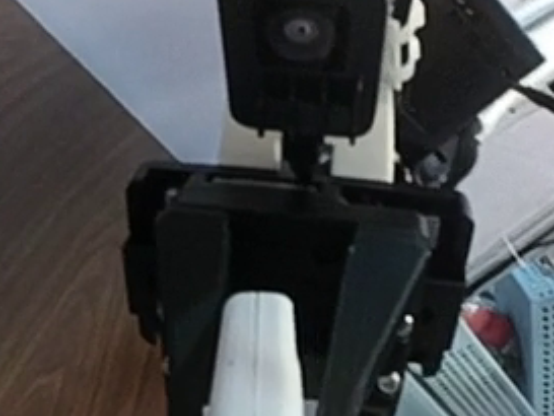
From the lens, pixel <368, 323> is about 156 mm away.
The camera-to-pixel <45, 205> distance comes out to 474 mm.
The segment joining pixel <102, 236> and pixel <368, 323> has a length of 387 mm.
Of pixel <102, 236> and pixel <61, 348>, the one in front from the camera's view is pixel <61, 348>.
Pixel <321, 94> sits 156 mm from the camera.
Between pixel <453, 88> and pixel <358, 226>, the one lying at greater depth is pixel <453, 88>.
